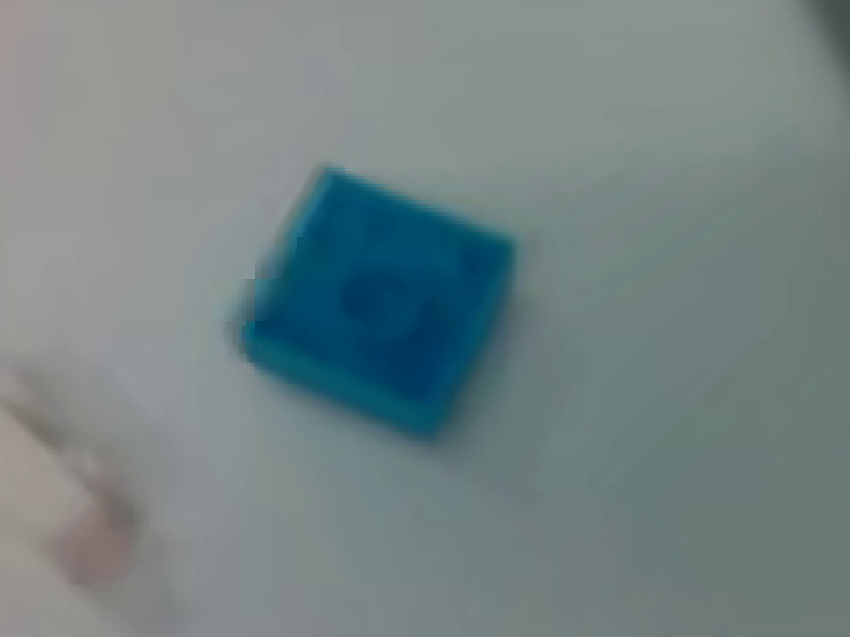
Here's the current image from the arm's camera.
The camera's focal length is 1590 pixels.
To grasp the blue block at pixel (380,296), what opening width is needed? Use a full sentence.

Edge to edge, the blue block at pixel (380,296) spans 3.3 centimeters.

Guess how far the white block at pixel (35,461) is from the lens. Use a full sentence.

Along the camera's viewing axis, the white block at pixel (35,461) is 21.8 centimeters out.

